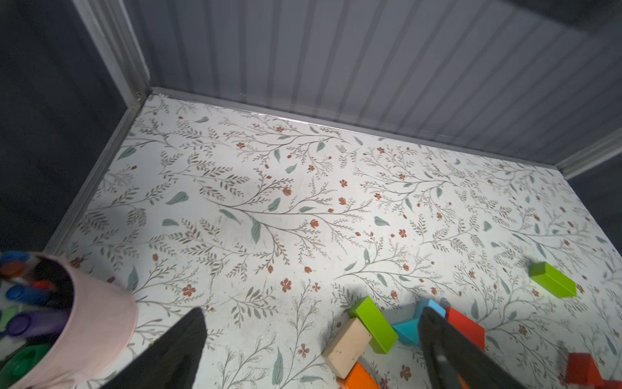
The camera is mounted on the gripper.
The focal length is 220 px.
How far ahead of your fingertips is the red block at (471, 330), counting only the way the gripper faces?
13.6cm.
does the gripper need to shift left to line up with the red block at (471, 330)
Nope.
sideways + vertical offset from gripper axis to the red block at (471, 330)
Right: 23.4cm and down: 22.0cm.
